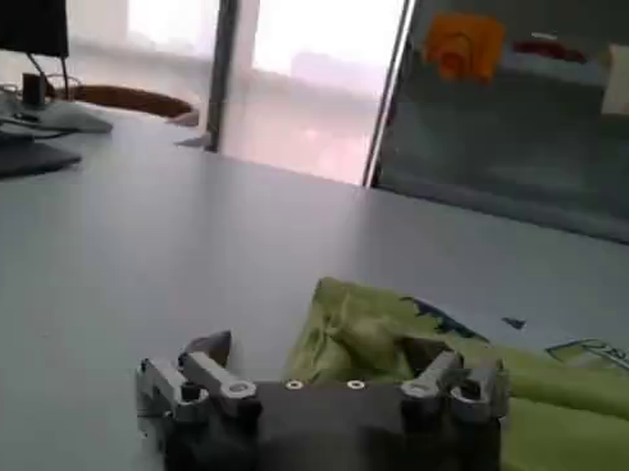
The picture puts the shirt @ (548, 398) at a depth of 23 centimetres.
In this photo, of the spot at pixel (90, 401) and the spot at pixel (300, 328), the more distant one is the spot at pixel (300, 328).
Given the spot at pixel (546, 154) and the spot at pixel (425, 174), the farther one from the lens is the spot at pixel (546, 154).
